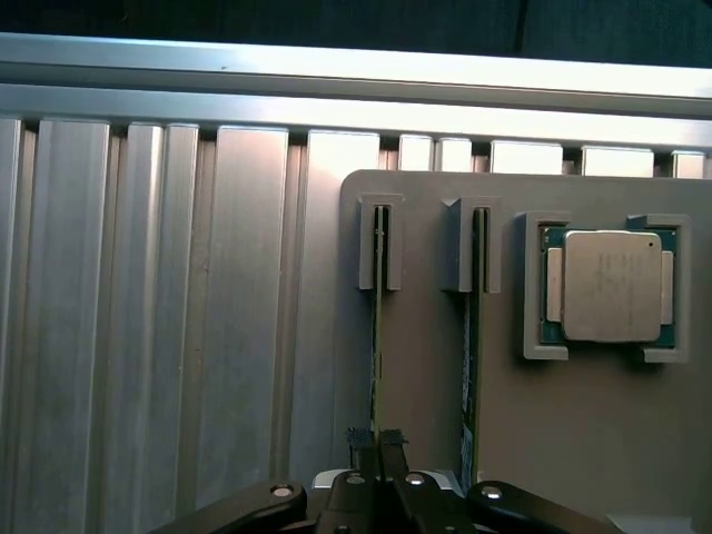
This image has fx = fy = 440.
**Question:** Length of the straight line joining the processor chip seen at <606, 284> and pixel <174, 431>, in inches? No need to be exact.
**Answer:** 7 in

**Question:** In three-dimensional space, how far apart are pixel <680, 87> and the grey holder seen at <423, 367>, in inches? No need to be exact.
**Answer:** 7 in

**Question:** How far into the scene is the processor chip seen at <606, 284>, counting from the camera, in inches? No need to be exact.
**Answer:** 7 in

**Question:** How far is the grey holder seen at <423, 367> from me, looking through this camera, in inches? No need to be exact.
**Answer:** 7 in

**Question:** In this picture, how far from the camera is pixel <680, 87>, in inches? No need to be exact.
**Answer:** 8 in

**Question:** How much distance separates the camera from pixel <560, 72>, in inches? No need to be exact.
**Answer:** 8 in

